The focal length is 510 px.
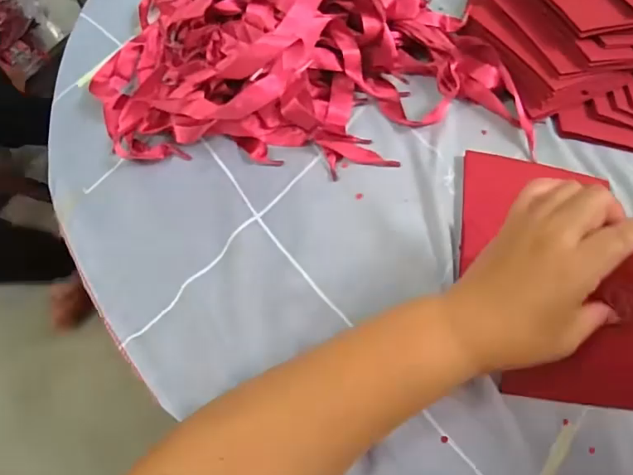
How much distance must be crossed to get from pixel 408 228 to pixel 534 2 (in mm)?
303

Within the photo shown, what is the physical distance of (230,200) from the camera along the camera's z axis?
427mm

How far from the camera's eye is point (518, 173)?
1.383 feet

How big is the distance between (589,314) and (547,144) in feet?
0.730

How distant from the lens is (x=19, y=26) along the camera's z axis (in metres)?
1.705

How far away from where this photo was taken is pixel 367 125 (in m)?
0.464

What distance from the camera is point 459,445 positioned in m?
0.329

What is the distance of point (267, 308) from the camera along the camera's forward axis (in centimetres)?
38.3

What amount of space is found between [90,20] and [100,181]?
11.37 inches

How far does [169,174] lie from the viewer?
0.450 m

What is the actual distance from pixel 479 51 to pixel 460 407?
1.111ft

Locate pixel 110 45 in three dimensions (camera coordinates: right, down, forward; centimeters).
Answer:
(-24.2, -24.4, 55.8)

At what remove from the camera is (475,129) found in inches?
17.90

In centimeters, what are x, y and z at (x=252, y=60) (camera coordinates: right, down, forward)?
(-5.2, -15.6, 42.5)

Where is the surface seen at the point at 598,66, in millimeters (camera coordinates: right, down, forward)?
(263, -172, 409)

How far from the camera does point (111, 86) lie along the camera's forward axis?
1.581 ft

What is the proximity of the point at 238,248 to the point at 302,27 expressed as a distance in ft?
0.680
